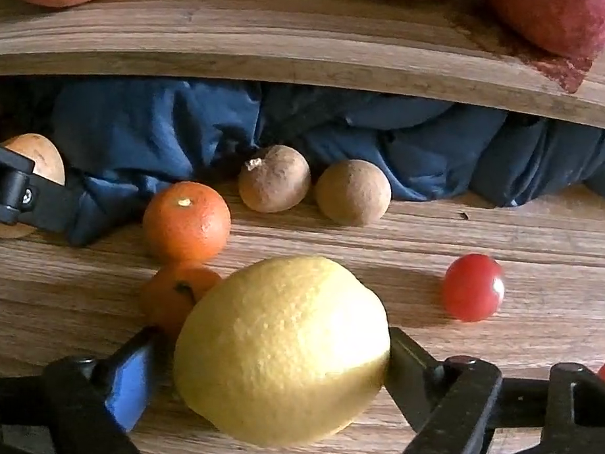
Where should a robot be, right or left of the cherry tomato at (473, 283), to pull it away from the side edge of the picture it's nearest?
left
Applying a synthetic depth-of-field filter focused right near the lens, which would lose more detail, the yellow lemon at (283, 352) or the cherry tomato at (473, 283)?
the cherry tomato
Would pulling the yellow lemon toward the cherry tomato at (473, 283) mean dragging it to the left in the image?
no
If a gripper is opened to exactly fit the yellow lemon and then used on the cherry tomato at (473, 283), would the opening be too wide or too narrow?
too wide
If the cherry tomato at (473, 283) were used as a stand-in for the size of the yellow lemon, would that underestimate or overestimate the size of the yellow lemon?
underestimate
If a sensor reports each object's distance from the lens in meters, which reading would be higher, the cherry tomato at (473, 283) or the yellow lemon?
the cherry tomato
